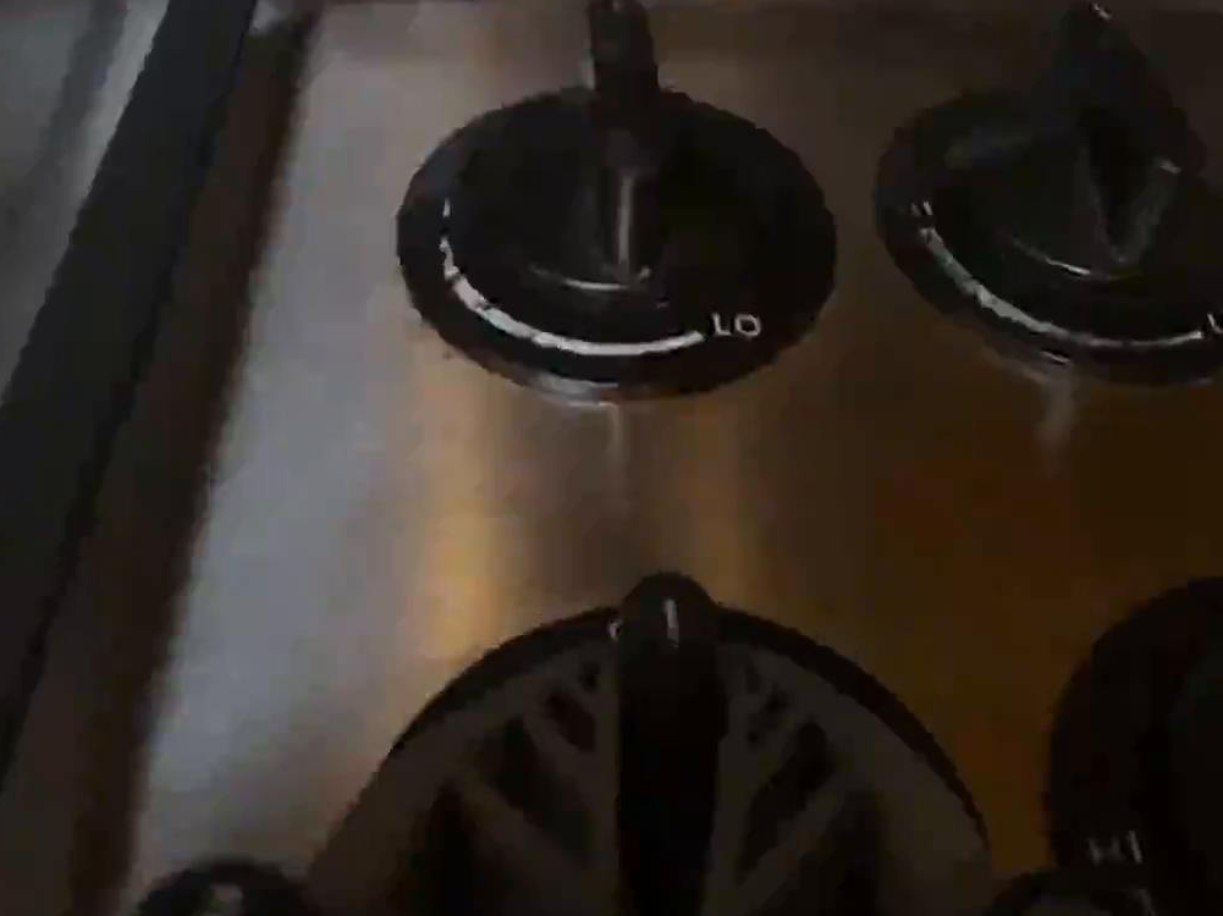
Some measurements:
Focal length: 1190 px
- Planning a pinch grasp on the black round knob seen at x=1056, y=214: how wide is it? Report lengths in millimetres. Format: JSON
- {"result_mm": 41}
